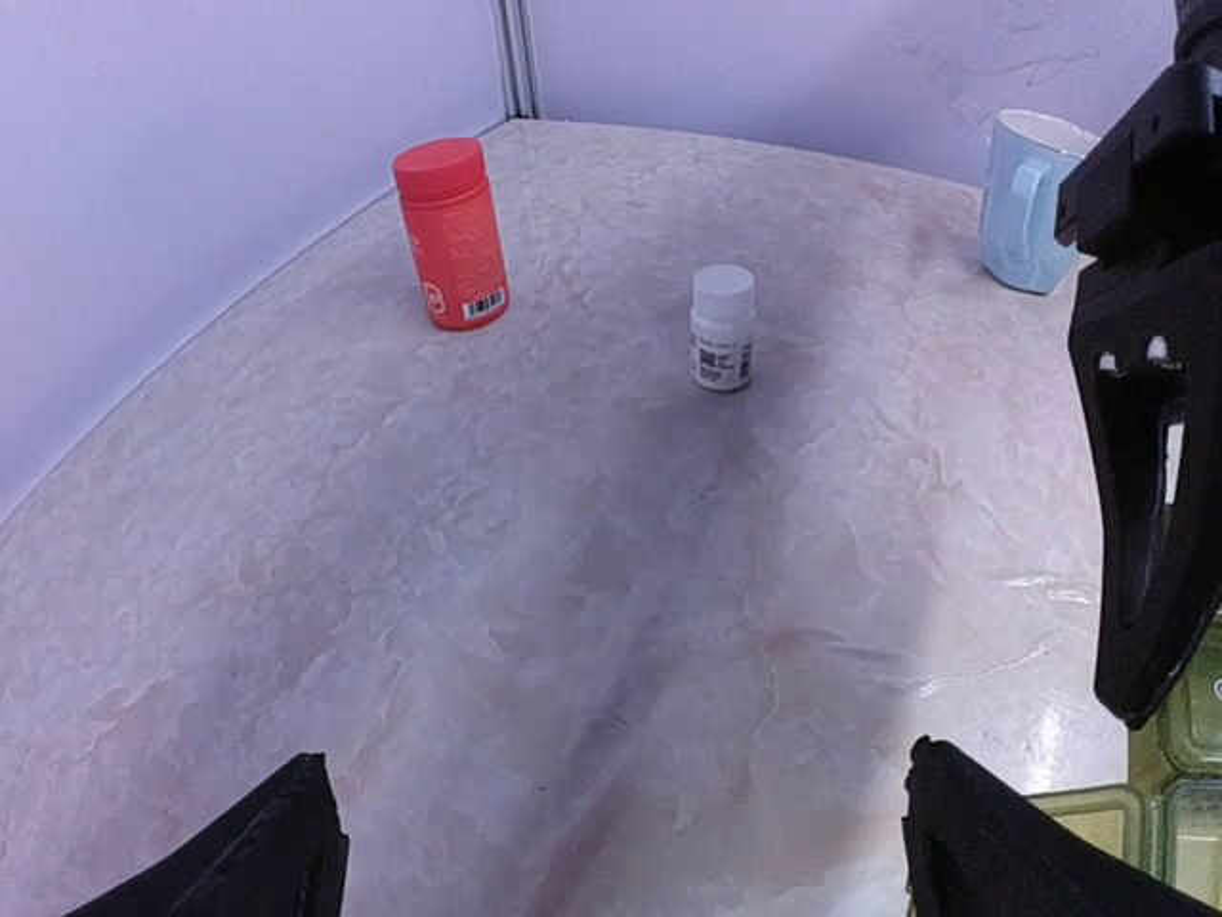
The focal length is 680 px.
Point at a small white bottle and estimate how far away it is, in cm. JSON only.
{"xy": [722, 291], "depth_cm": 30.5}
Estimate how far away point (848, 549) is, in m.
0.27
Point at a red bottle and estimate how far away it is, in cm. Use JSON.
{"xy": [443, 172], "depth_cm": 32.8}
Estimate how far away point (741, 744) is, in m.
0.22
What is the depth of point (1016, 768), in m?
0.20
